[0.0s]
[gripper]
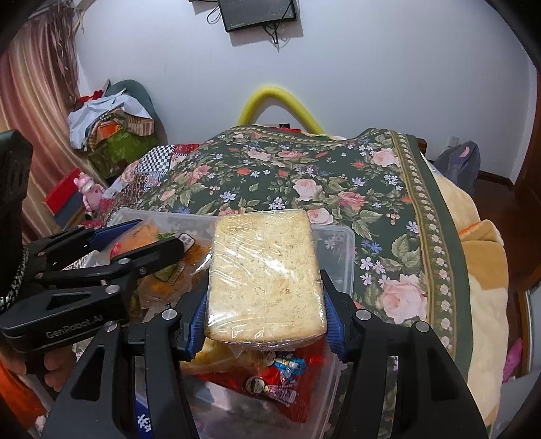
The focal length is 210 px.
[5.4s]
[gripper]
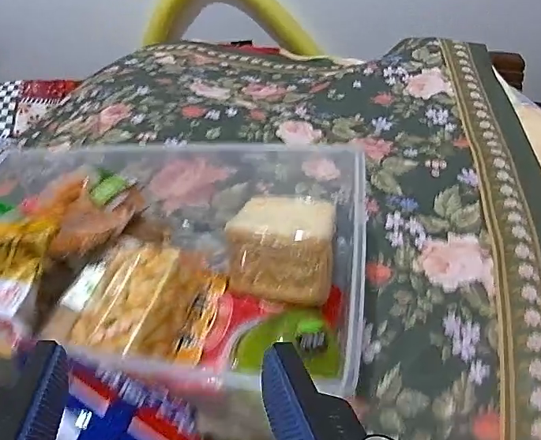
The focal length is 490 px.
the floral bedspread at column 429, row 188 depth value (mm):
371
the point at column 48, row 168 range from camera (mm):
316
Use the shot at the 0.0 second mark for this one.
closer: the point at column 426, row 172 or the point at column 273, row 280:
point at column 273, row 280
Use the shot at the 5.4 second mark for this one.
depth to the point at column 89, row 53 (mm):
1475
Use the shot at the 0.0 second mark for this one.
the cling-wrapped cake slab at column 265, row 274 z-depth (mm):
98
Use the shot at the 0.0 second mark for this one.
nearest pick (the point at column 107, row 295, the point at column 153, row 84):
point at column 107, row 295
